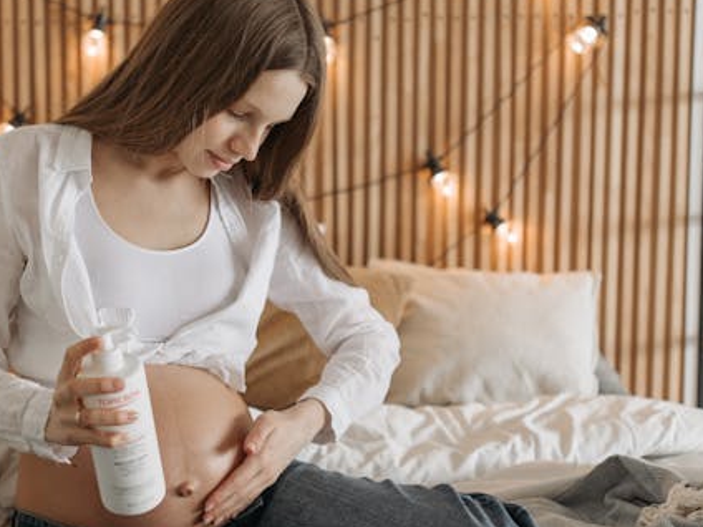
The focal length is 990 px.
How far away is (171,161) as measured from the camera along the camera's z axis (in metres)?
1.73

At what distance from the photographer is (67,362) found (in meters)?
1.27

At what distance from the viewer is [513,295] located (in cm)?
315

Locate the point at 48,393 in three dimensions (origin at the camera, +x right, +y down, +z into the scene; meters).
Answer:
(-0.43, 0.18, 1.36)

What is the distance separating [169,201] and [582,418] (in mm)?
1405

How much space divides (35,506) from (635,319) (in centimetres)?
272

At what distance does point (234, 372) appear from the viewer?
1.69 meters

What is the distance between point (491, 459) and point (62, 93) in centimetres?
205

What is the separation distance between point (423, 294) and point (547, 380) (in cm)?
45

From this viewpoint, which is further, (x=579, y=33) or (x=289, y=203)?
(x=579, y=33)

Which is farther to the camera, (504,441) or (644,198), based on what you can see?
(644,198)

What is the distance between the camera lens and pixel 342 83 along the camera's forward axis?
3.56 m

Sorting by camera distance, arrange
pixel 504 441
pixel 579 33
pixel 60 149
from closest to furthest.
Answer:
pixel 60 149
pixel 504 441
pixel 579 33

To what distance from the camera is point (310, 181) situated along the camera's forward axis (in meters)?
3.59

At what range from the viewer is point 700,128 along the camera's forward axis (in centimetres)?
372

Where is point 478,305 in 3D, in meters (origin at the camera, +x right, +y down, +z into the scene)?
(0.39, 0.13, 3.10)

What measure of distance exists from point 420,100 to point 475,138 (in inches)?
9.5

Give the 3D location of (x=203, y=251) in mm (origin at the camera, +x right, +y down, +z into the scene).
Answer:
(-262, -22, 1735)

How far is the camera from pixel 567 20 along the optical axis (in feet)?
11.9

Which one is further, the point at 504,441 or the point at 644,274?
the point at 644,274

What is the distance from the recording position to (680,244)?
3.74 metres

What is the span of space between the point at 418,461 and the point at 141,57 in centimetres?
118

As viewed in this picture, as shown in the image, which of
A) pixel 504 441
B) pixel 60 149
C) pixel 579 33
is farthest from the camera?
pixel 579 33
